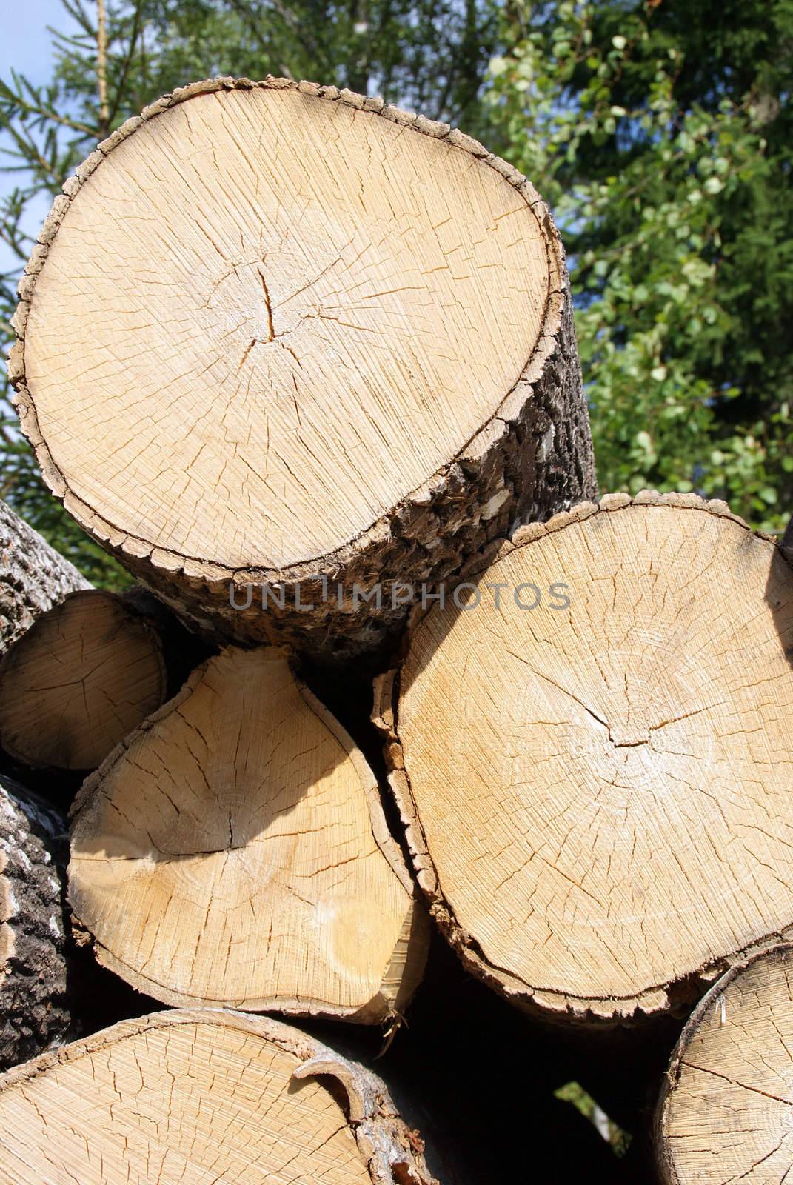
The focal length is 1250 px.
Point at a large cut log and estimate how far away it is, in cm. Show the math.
Location: (299, 358)
Edge pixels: (38, 249), (593, 481)
Size in the image = √((593 − 38)² + (481 − 249)²) = 602 px
Real size ≈ 42.0 cm
Distance = focal length × real size / size in the image = 1250 × 42.0 / 602 = 87.2 cm
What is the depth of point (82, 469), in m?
0.837
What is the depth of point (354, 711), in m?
1.062
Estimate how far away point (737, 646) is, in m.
0.879
